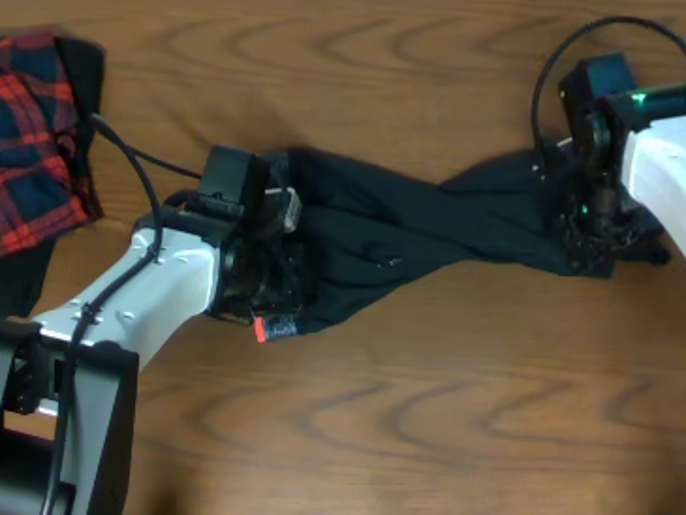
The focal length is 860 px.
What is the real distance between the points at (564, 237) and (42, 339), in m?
0.507
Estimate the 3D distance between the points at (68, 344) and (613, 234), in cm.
51.2
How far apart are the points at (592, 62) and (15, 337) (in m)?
0.519
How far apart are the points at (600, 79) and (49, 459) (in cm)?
52.9
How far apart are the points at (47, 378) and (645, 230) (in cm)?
55.8
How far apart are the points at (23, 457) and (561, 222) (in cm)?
53.9
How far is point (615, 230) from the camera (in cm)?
78.3
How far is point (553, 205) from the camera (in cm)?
82.8
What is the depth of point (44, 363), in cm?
49.5
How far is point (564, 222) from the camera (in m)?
0.820
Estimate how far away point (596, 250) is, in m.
0.806
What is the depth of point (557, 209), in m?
0.826
